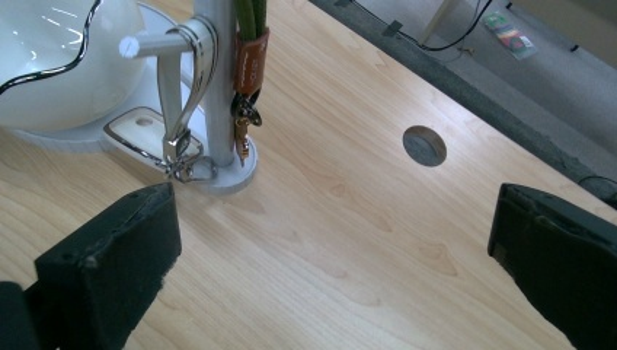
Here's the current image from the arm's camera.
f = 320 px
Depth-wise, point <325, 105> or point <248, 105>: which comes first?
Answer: Point <248, 105>
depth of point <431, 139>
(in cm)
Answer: 33.9 cm
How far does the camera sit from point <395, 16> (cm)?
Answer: 139.8 cm
